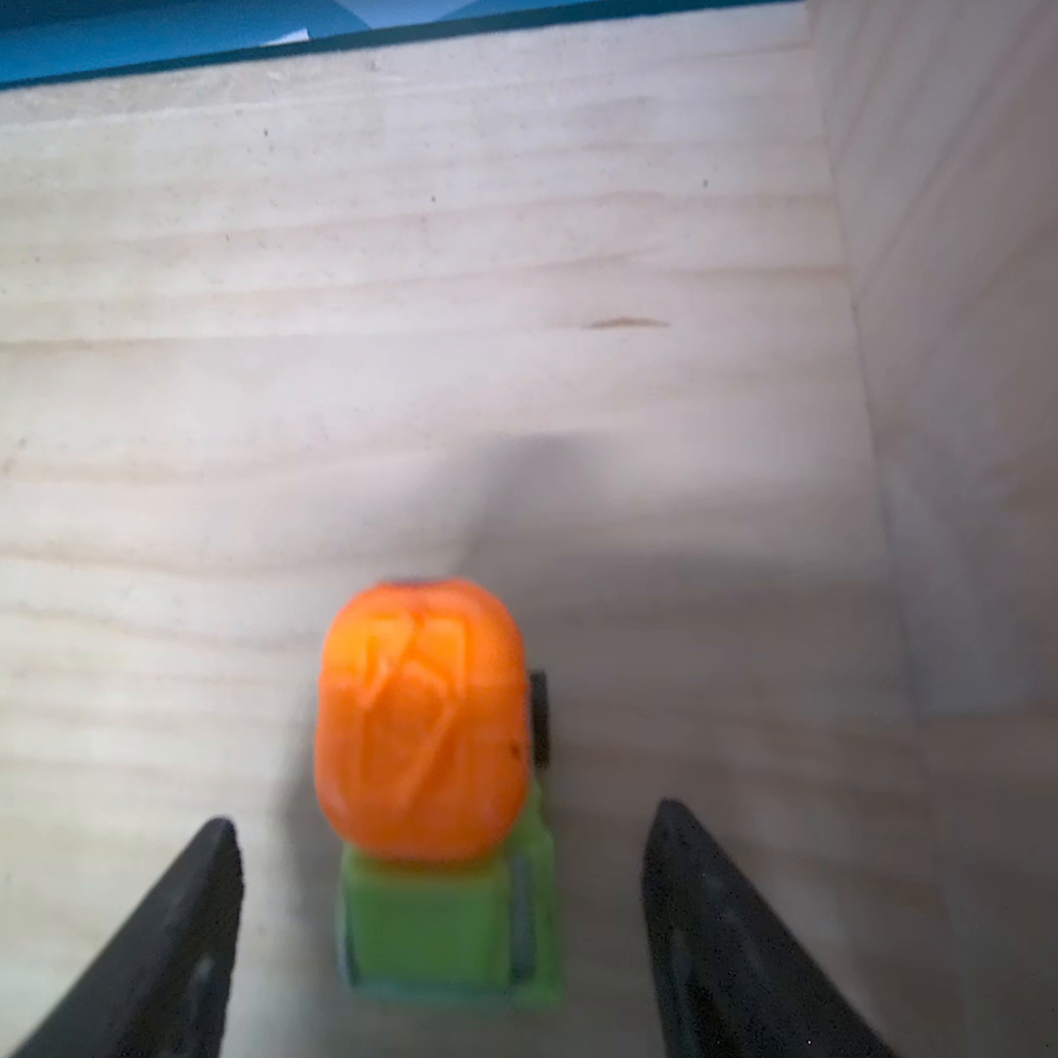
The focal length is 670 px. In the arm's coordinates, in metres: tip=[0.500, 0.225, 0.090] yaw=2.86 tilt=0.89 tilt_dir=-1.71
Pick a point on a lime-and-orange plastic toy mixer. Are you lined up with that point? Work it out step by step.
Lime-and-orange plastic toy mixer: at (435, 712)
Spot straight below the gripper: (423, 849)
Error right in the image ≈ 0.007 m
Error up in the image ≈ 0.016 m
Image right, in the arm's axes = (cos(yaw), sin(yaw)) = (cos(2.86), sin(2.86)) = (-0.961, 0.278)
Image up, in the arm's axes = (-sin(yaw), cos(yaw)) = (-0.278, -0.961)
Move = error right * image right + error up * image up = 0.007 * (-0.961, 0.278) + 0.016 * (-0.278, -0.961) = (-0.011, -0.013) m
Target = tip + move = (0.500, 0.225) + (-0.011, -0.013) = (0.489, 0.212) m
Length of the move = sqrt((-0.011)^2 + (-0.013)^2) = 0.017 m
Lined up (within 0.02 m)? 0.017 < 0.02, so yes
